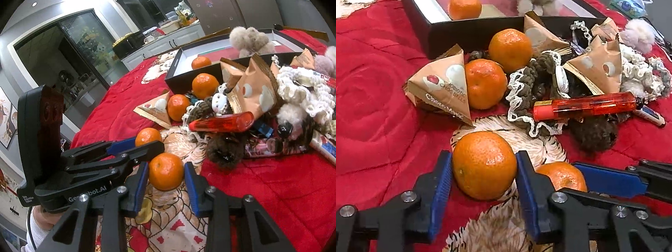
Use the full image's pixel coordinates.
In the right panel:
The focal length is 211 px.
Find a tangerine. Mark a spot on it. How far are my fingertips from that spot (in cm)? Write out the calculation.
Where the fingertips would meet: pixel (481, 157), depth: about 13.1 cm
Tangerine: pixel (484, 164), depth: about 10.1 cm
Forward = object depth - fingertip depth = 10.1 - 13.1 = -3.0 cm
Right of the fingertips: about 0.2 cm
Down from the fingertips: about -0.4 cm
Distance = sqrt(forward^2 + right^2 + down^2) = sqrt((-3.0)^2 + 0.2^2 + (-0.4)^2) = 3.0 cm
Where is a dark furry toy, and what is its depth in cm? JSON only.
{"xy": [594, 130], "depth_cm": 13.7}
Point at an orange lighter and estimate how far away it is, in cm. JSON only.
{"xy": [584, 106], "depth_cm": 14.1}
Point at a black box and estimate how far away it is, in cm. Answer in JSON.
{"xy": [426, 23], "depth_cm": 16.6}
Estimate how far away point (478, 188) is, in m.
0.10
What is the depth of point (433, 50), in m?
0.19
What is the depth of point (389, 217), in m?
0.06
